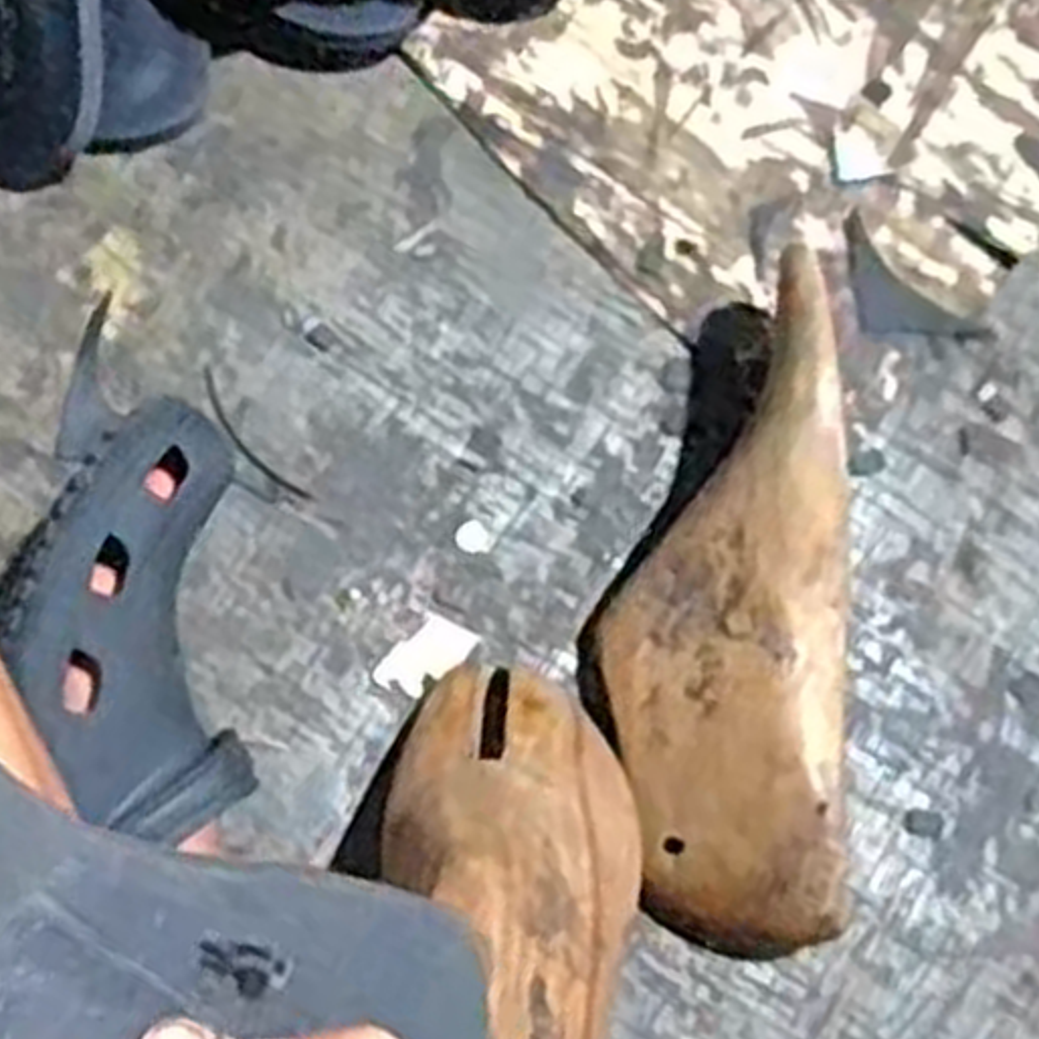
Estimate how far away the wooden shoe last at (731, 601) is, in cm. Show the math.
Edges: (785, 245), (781, 957)
Real size ≈ 25.7 cm
Apparent size = sqrt((785 - 781)^2 + (957 - 245)^2) = 712 px
Focal length ≈ 1540 px
Distance = focal length * real size / apparent size = 1540 * 25.7 / 712 = 55.6 cm
